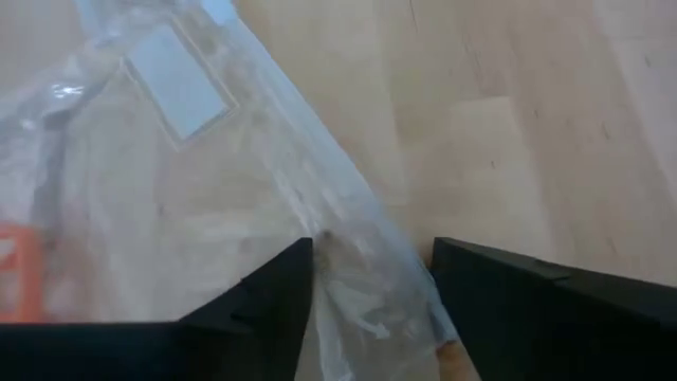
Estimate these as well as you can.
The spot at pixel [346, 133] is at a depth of 12.1cm.
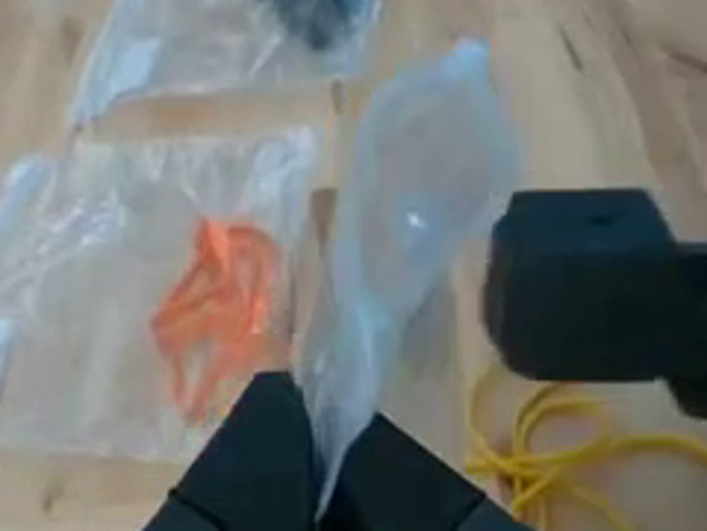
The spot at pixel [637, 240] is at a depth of 21.9cm.
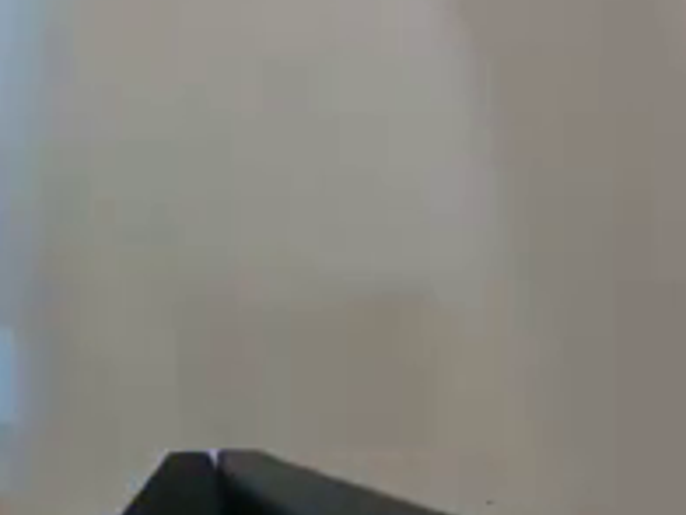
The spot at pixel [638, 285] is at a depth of 20.5cm.
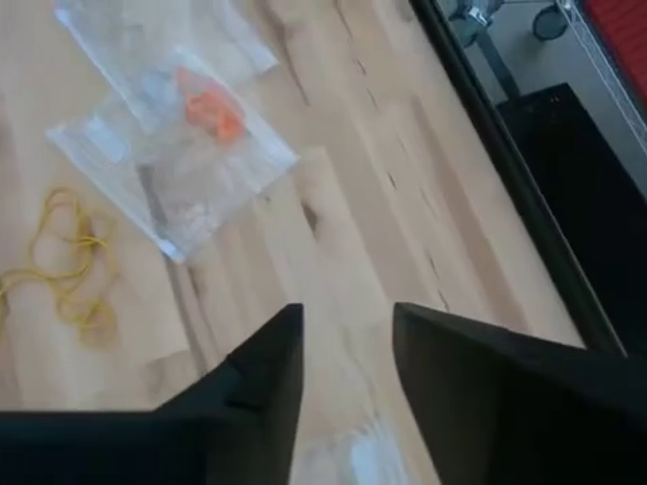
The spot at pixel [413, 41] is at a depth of 51.8cm.
